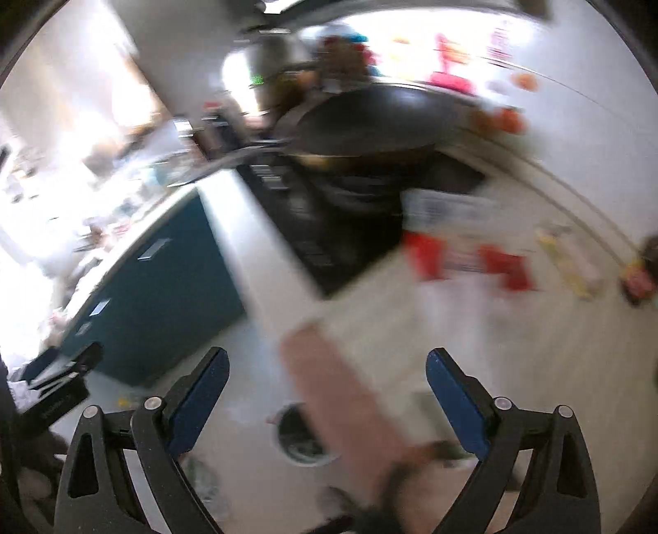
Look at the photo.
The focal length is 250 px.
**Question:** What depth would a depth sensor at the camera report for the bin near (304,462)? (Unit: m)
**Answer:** 0.721 m

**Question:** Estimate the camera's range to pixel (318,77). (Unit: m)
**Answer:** 0.544 m

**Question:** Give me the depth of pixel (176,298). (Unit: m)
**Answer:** 1.066 m

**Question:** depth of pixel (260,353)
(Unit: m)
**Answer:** 1.266 m

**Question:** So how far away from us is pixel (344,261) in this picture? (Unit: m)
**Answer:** 0.410 m

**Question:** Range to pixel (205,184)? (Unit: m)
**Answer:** 0.778 m

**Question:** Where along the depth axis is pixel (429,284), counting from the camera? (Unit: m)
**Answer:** 0.345 m

